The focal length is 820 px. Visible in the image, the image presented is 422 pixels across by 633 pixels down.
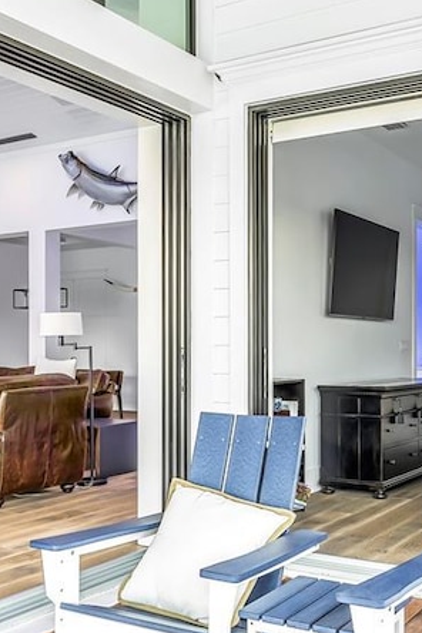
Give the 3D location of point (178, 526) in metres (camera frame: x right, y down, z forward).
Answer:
(-0.11, 0.70, 2.70)

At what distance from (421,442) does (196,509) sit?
14.1 feet

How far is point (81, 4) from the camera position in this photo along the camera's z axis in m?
3.50

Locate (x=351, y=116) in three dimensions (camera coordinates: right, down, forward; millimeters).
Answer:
(732, -1034, 4309)

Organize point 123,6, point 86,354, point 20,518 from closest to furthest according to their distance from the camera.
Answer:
point 123,6, point 20,518, point 86,354

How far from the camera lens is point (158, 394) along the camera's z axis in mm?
4343

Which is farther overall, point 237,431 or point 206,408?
point 206,408

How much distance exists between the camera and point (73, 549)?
2533mm

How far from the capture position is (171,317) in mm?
4316

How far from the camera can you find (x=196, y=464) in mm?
2952

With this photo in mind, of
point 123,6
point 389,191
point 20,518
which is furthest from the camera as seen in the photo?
point 389,191

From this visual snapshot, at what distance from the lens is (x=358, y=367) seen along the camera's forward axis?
6983mm

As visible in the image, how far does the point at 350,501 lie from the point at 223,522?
320cm

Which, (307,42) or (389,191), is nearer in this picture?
(307,42)

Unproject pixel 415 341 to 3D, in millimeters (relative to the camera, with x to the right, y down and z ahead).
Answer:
(2062, 257, 8208)

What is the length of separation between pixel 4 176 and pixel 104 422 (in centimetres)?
395

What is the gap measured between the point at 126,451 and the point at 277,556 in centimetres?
487

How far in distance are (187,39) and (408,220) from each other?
4303 millimetres

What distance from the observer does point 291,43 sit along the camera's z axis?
13.2ft

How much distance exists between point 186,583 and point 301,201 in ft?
13.3

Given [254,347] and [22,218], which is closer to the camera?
[254,347]

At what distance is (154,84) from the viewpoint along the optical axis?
12.8ft

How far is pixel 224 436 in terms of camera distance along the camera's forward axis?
115 inches
